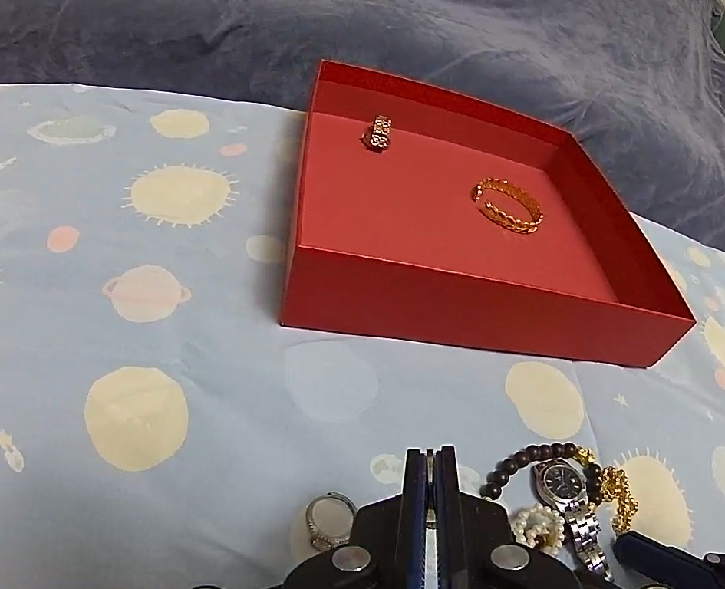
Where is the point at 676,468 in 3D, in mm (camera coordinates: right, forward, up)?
(182, 220, -100)

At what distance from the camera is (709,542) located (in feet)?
0.612

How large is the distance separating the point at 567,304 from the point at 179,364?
0.182 metres

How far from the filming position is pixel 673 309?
256 mm

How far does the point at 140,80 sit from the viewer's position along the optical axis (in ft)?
2.371

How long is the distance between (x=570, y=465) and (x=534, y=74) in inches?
31.68

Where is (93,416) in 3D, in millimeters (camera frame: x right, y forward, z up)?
(-109, 163, -44)

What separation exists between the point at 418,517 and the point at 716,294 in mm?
475

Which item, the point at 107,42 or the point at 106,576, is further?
the point at 107,42

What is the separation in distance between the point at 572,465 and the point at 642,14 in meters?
1.465

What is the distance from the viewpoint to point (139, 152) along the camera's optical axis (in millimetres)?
285

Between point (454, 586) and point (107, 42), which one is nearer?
point (454, 586)

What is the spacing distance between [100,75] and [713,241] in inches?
54.78

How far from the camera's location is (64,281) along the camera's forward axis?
0.660 ft

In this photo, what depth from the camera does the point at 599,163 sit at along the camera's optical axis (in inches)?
33.50

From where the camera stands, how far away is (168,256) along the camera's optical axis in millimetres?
230

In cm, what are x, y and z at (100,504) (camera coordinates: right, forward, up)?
(-9.8, 14.1, -7.1)

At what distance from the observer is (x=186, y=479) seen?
158mm

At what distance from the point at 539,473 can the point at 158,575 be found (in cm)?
16.6

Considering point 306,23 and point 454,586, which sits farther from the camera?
point 306,23

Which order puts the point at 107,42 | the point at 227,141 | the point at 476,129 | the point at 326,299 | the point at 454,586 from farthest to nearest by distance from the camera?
the point at 107,42, the point at 476,129, the point at 227,141, the point at 326,299, the point at 454,586

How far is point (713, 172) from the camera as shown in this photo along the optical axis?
2.905 feet

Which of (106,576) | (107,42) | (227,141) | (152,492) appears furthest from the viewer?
(107,42)
